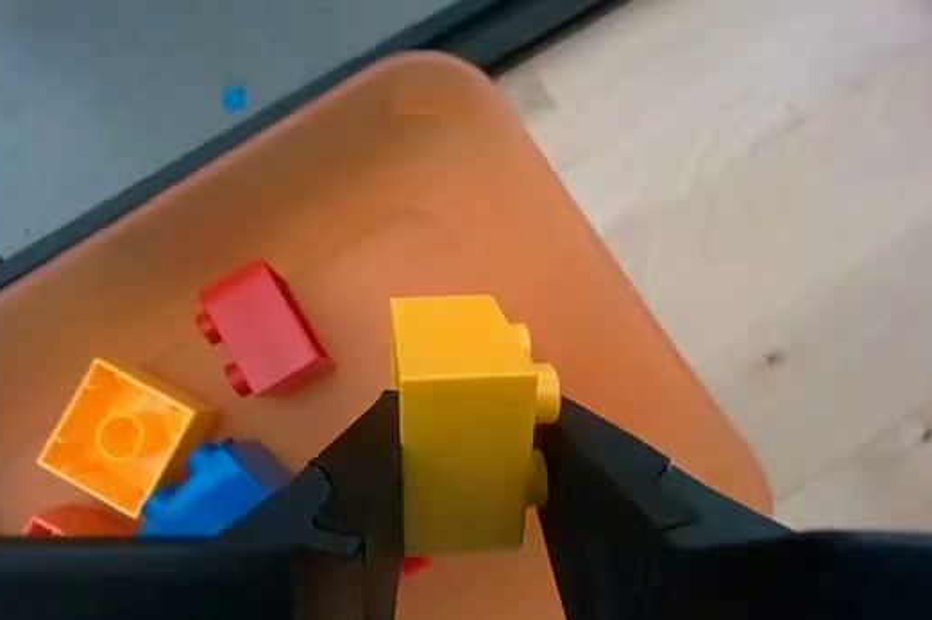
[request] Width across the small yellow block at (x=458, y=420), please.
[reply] 2.4 cm
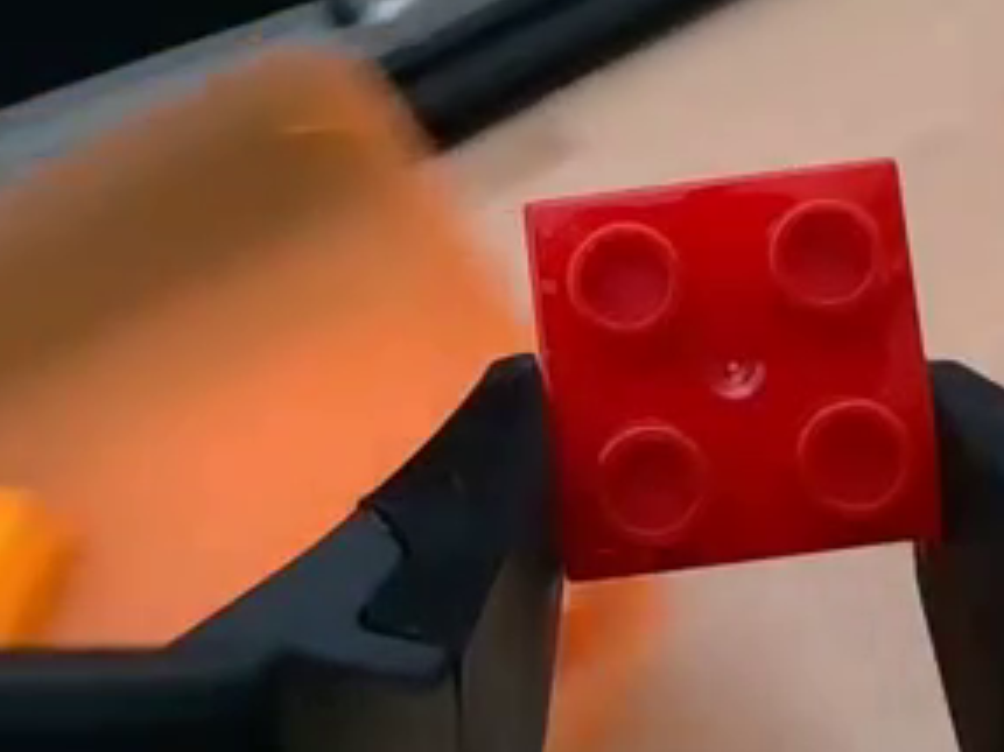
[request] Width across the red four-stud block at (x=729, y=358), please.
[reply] 3.0 cm
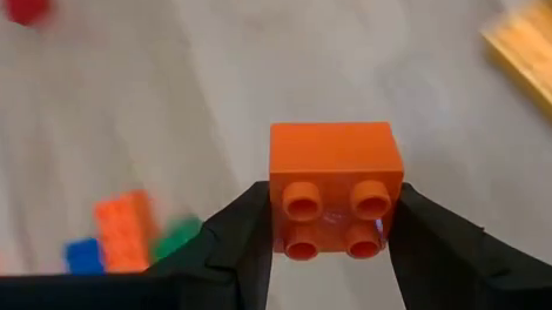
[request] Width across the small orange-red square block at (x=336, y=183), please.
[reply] 3.1 cm
